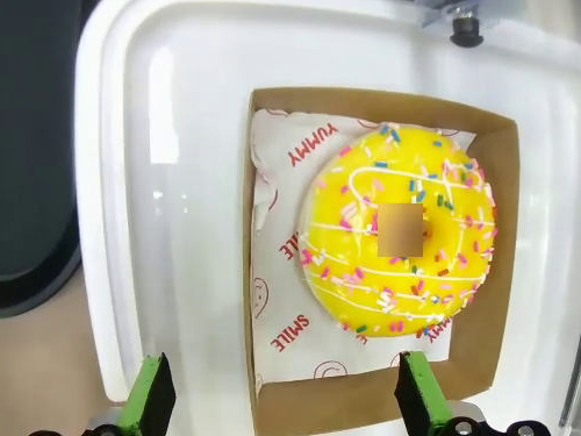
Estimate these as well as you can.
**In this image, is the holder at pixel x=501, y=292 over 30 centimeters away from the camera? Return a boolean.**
False

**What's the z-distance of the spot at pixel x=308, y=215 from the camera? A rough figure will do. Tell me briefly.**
Roughly 17 centimeters.

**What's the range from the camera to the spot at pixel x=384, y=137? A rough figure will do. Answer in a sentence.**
The depth is 17 centimeters.

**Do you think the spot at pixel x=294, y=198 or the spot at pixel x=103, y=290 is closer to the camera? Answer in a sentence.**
The nearer one is the spot at pixel x=103, y=290.

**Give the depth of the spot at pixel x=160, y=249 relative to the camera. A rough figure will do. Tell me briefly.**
About 18 centimeters from the camera.

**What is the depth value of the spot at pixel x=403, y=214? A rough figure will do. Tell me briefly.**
About 17 centimeters.

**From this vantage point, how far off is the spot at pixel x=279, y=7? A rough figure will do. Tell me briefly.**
Roughly 16 centimeters.

